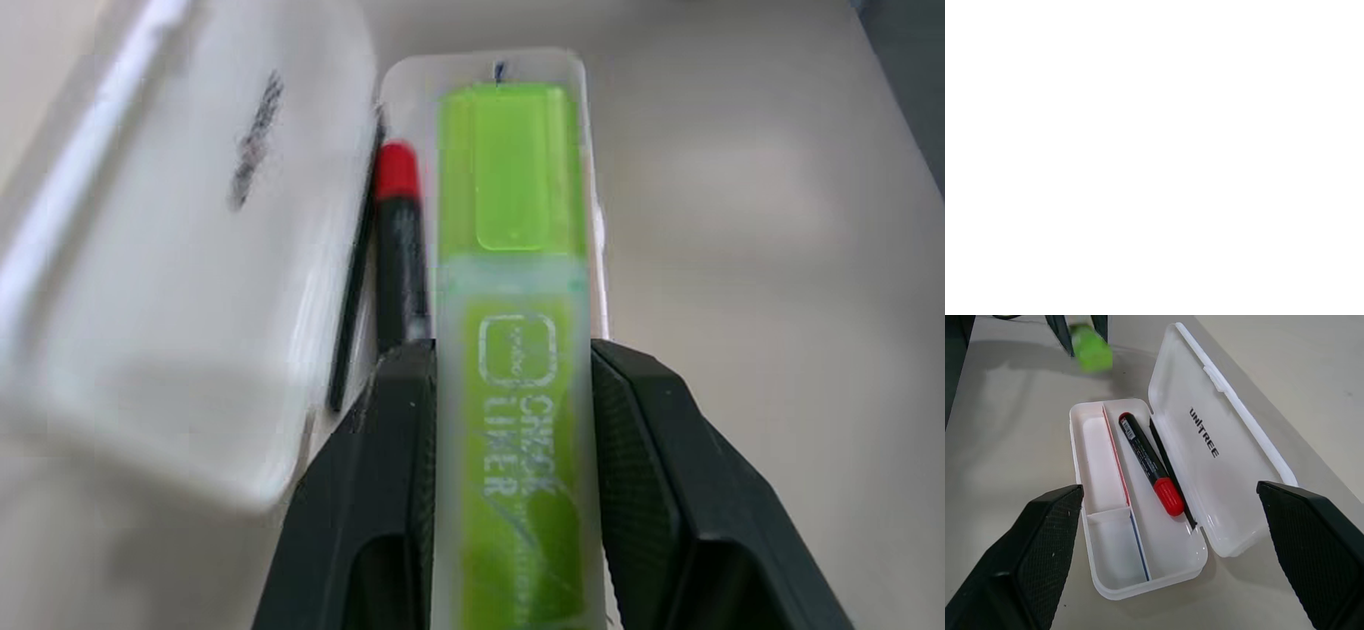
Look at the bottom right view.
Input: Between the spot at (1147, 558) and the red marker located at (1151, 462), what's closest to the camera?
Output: The spot at (1147, 558)
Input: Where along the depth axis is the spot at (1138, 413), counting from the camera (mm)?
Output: Around 297 millimeters
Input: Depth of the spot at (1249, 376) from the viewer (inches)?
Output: Around 15 inches
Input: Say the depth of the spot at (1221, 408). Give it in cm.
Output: Around 18 centimeters
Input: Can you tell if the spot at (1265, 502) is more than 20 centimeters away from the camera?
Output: Nope
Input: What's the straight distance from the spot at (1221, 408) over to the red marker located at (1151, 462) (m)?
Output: Around 0.08 meters
